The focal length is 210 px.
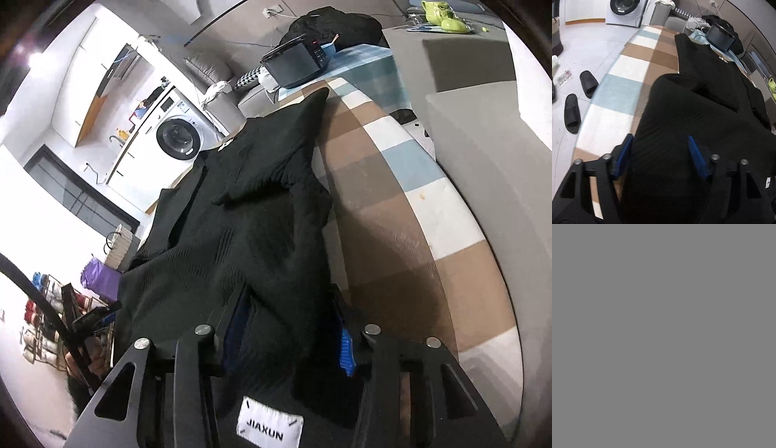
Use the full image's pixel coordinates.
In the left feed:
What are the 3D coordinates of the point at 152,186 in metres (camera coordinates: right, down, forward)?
(-1.948, -0.746, 2.582)

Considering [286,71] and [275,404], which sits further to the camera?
[286,71]

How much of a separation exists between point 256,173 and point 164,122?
230.8 cm

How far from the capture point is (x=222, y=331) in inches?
3.15

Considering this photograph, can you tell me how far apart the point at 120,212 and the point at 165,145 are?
1493 millimetres

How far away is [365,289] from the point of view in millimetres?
142

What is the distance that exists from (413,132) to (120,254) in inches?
89.42

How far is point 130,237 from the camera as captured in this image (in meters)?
1.557

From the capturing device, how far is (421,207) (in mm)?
144

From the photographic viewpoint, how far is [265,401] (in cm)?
11.9

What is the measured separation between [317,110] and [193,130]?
6.948 ft

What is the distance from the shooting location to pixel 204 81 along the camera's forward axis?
166.1 centimetres

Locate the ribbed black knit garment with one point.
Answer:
[241, 214]

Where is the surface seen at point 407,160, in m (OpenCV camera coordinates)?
(0.122, -0.075, 0.173)

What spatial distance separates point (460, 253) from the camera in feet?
0.358

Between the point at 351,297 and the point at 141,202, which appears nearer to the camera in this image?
the point at 351,297

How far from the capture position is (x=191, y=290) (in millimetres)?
242

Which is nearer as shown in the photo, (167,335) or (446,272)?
(446,272)
